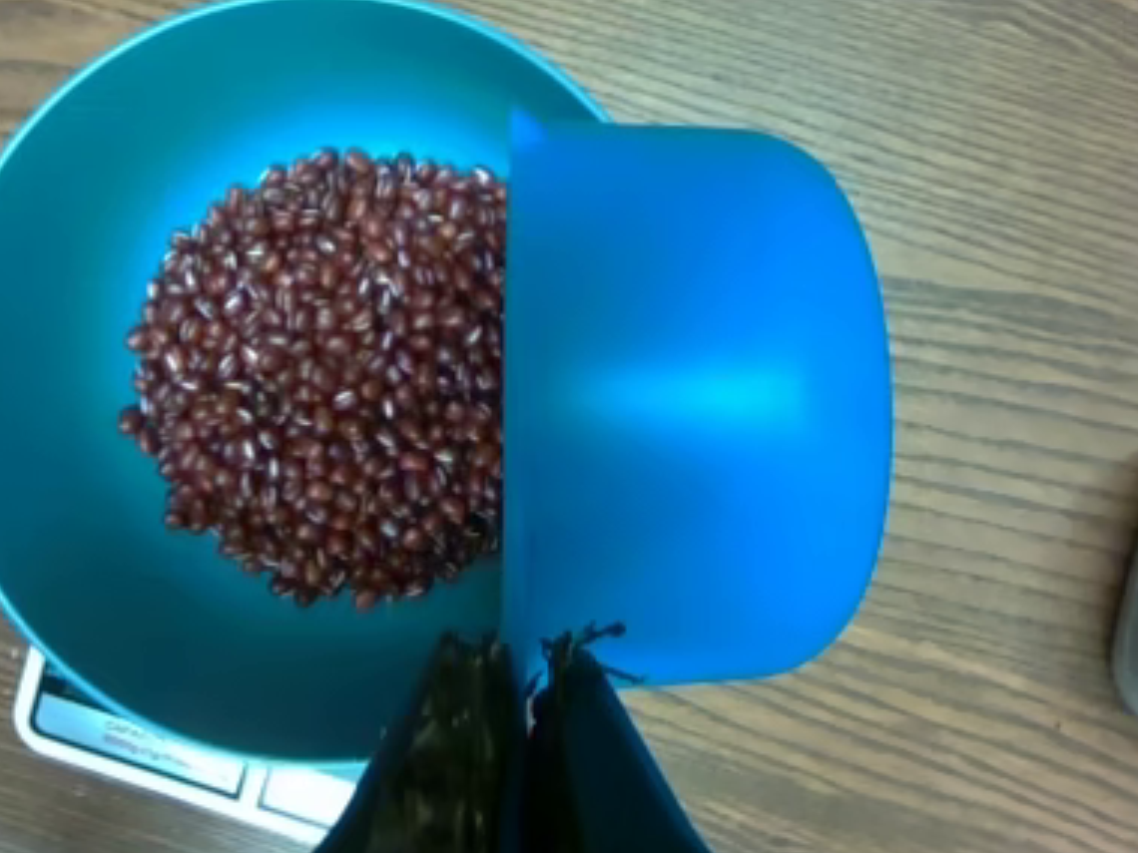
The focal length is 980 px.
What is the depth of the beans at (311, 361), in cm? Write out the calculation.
Real size ≈ 12.0 cm
Edges: (306, 601), (317, 152)
Apparent size = √((317 - 306)² + (601 - 152)²) = 449 px
Distance from the camera = focal length × real size / apparent size = 980 × 12.0 / 449 = 26.2 cm
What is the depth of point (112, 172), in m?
0.235
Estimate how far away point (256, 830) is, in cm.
30.8
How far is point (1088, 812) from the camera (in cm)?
30.9
